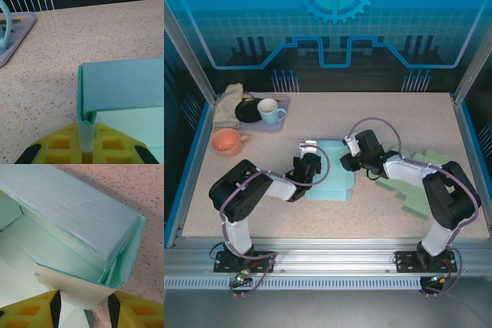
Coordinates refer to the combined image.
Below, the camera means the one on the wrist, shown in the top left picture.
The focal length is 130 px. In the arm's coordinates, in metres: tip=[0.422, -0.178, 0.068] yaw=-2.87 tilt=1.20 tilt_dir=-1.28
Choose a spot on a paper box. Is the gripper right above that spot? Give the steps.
Paper box: at (137, 85)
Spot straight below the gripper: (87, 130)
Offset right in the image: about 0.024 m
Offset up in the image: about 0.001 m
Image right, in the arm's axes = (cos(yaw), sin(yaw)) = (cos(-2.87), sin(-2.87)) = (-0.963, -0.268)
Image up, in the arm's axes = (-sin(yaw), cos(yaw)) = (0.268, -0.963)
Move = offset right * image right + offset up * image up = 0.024 * (-0.963, -0.268) + 0.001 * (0.268, -0.963) = (-0.023, -0.007) m
Goal = tip + move = (0.422, -0.178) + (-0.023, -0.007) = (0.399, -0.185) m
Distance to move = sqrt((-0.023)^2 + (-0.007)^2) = 0.024 m
Lined up (within 0.02 m)? 0.024 >= 0.02, so no
